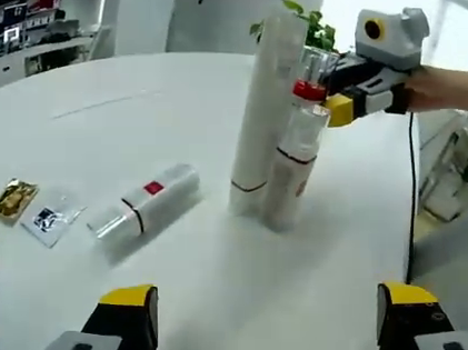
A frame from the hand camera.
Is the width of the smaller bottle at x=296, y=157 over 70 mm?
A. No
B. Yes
A. No
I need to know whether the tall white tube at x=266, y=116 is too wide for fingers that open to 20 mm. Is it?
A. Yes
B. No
A. Yes
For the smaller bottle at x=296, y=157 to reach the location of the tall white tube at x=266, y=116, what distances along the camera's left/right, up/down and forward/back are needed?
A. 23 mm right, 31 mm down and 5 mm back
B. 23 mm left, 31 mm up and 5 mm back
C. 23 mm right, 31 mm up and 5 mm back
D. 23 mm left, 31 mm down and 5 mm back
B. 23 mm left, 31 mm up and 5 mm back
